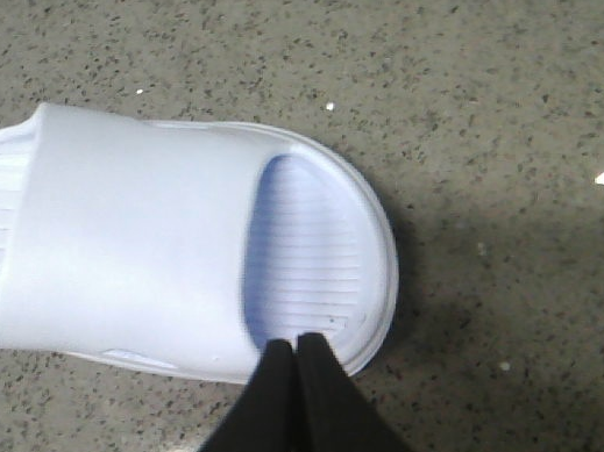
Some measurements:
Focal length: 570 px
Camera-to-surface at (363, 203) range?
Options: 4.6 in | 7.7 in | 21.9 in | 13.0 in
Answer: 7.7 in
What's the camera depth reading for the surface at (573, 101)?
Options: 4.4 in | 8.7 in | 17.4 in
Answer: 8.7 in
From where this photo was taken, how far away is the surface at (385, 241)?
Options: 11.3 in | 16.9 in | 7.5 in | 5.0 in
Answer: 7.5 in
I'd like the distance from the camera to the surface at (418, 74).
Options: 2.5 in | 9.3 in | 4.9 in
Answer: 9.3 in
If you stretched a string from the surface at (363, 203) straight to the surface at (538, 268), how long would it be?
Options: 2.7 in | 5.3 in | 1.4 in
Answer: 2.7 in
